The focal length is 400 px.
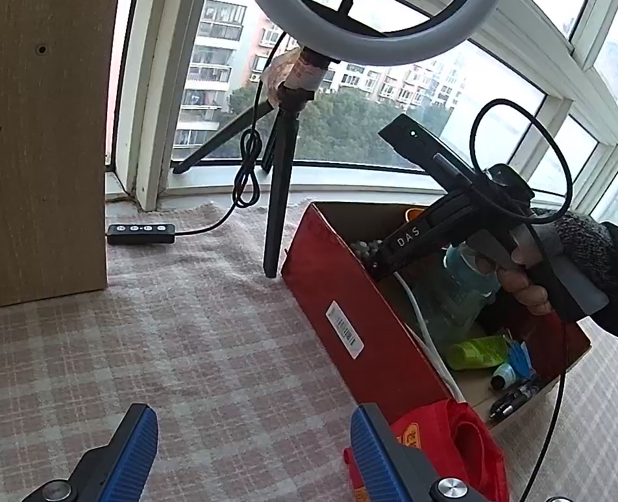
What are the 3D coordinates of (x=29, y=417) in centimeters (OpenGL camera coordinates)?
(-18.2, -10.5, -20.0)

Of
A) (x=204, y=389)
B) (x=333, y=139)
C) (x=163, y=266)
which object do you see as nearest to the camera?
(x=204, y=389)

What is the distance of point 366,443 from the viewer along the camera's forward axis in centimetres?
9.6

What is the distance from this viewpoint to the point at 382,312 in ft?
0.932

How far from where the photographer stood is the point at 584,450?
0.371 m

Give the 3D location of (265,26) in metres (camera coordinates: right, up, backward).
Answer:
(-0.040, 0.254, -0.402)

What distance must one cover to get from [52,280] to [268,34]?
0.342 m

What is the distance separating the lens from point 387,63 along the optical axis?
1.047 feet

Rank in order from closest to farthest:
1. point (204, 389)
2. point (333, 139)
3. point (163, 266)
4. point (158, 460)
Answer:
point (158, 460)
point (204, 389)
point (163, 266)
point (333, 139)

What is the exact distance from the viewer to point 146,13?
0.289 m

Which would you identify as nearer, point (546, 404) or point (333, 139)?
point (546, 404)

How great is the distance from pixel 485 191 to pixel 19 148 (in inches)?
12.12

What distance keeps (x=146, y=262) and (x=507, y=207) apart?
0.300 metres

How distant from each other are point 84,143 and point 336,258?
0.210 metres

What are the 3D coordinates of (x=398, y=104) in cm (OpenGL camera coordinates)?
(14.6, 23.3, -60.0)

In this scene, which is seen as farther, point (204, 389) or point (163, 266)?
point (163, 266)

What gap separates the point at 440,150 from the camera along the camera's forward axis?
0.250 metres

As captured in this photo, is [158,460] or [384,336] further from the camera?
[384,336]

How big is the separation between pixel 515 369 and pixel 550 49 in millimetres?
557

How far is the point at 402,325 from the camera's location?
0.269 m

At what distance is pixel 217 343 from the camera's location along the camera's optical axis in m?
0.307

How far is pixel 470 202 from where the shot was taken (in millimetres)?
249

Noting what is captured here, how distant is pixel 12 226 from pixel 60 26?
0.146m
